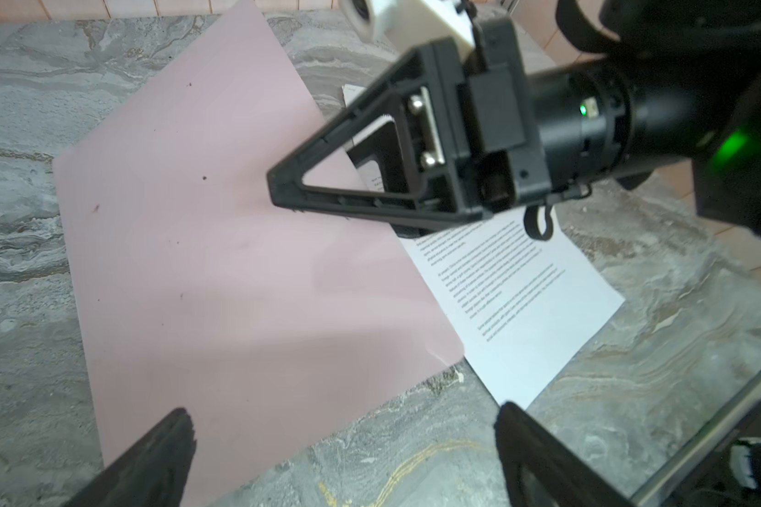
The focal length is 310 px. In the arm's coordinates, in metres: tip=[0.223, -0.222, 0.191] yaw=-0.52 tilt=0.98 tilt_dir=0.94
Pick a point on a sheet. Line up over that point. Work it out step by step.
Sheet: at (261, 315)
Where the gripper would land: (304, 430)
Error right in the image ≈ -0.032 m
Error up in the image ≈ 0.051 m
Image right, in the arm's axes = (cos(yaw), sin(yaw)) = (cos(-0.52), sin(-0.52)) = (0.868, -0.497)
Image up, in the arm's axes = (-sin(yaw), cos(yaw)) = (0.497, 0.868)
Move = error right × image right + error up × image up = -0.032 × (0.868, -0.497) + 0.051 × (0.497, 0.868) = (-0.002, 0.060) m
Target = tip + move = (0.223, -0.222) + (-0.002, 0.060) = (0.221, -0.162) m
Length of the move = √((-0.002)² + 0.060²) = 0.060 m
Lined up to begin with (within 0.02 m)? 0.060 ≥ 0.02, so no
